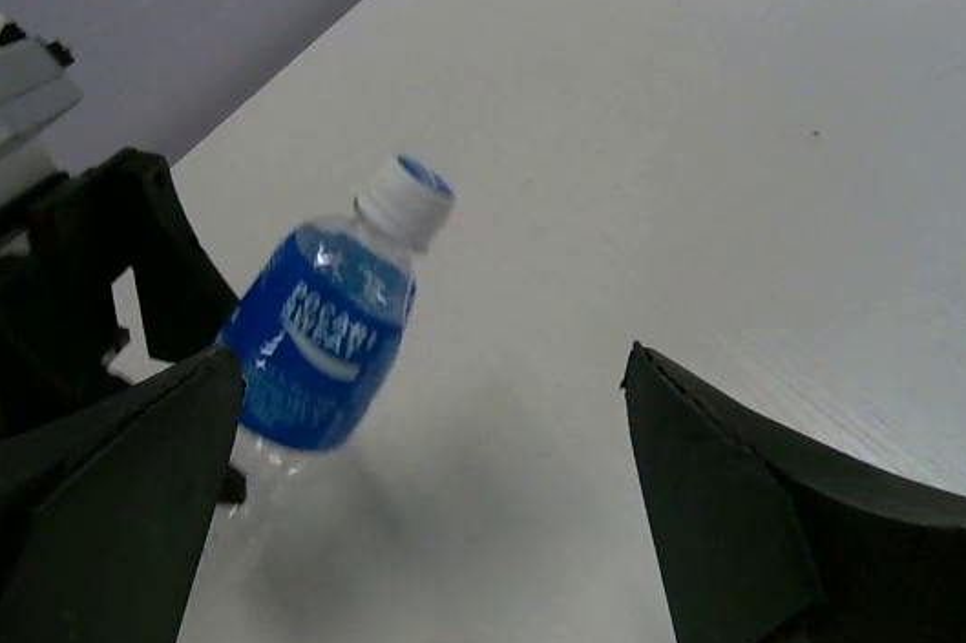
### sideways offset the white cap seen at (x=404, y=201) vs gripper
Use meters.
Just about 0.015 m left.

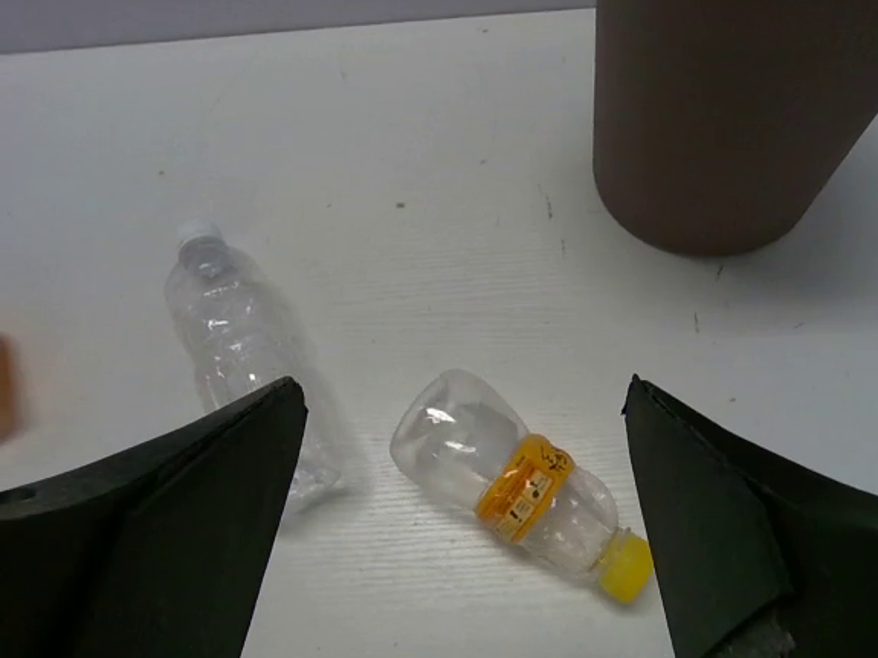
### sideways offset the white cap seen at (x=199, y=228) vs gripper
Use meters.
Just about 0.218 m left.

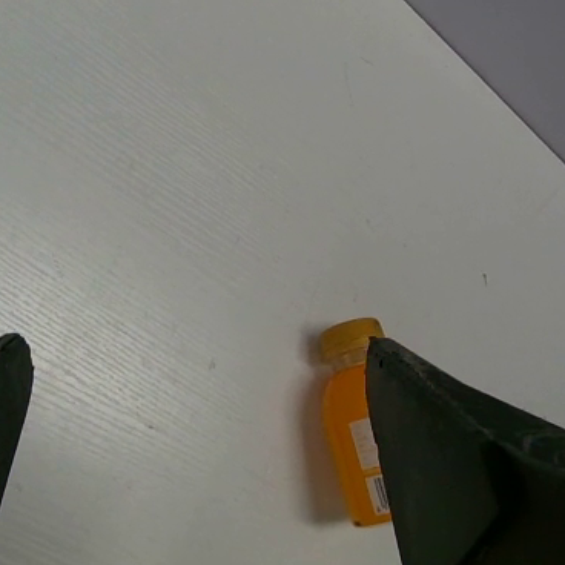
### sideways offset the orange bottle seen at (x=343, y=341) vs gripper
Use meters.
Just about 0.081 m right.

